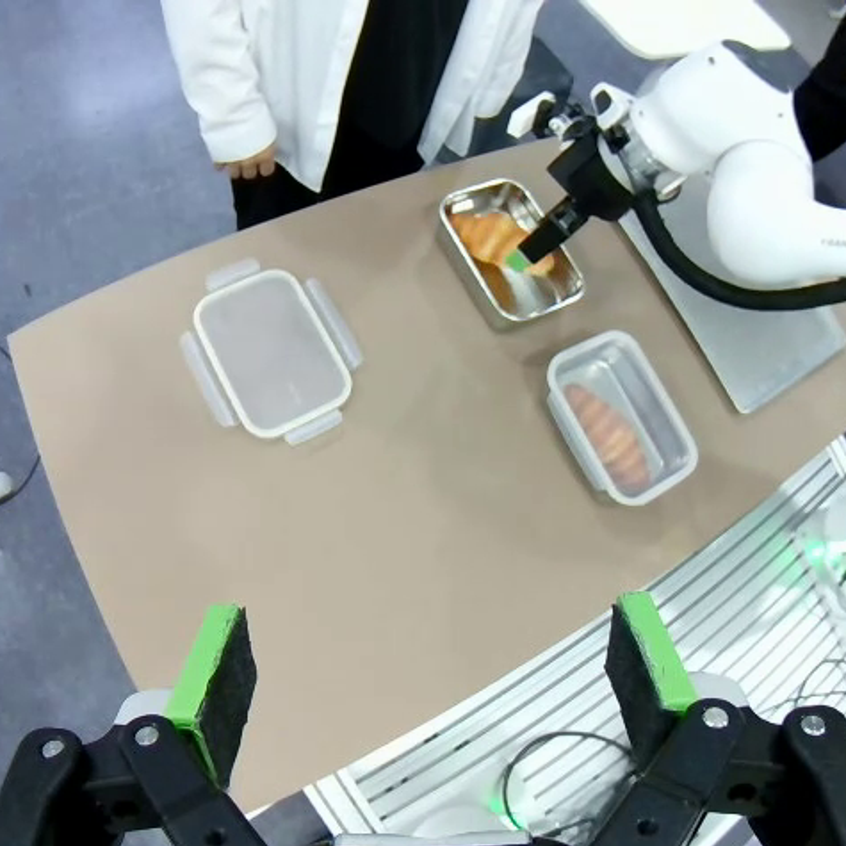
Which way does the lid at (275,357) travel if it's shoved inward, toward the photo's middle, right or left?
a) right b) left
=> a
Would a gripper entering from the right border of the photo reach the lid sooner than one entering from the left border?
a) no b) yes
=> a
